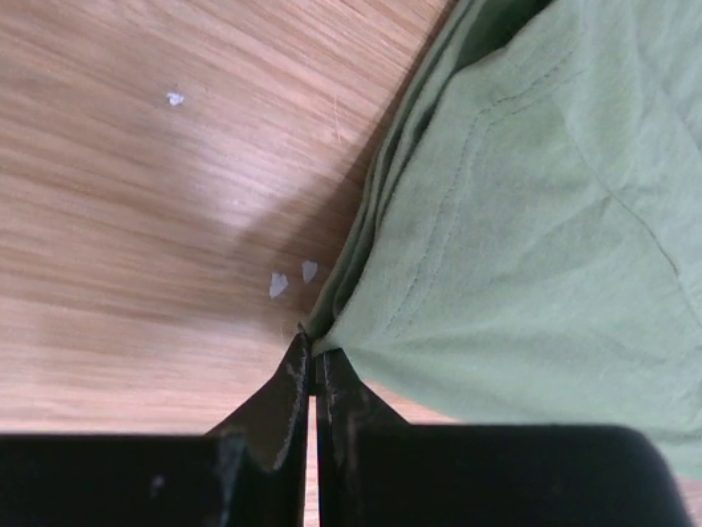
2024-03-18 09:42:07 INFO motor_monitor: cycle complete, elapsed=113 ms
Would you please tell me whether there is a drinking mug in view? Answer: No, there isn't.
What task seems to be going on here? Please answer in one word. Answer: Folding
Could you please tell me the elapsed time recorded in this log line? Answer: The recorded elapsed time is 113 ms.
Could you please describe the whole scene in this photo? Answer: A dark two-jawed gripper is at the edge of a piece of pale green fabric with visible stitching. The fabric lies on a wood-grain surface, where a few small whitish marks can be seen. A soft shadow falls on the surface to the left of the fabric.
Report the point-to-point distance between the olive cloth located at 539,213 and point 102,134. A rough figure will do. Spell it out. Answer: Fourteen centimetres
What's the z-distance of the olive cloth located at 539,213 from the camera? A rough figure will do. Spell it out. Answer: Eighteen centimetres
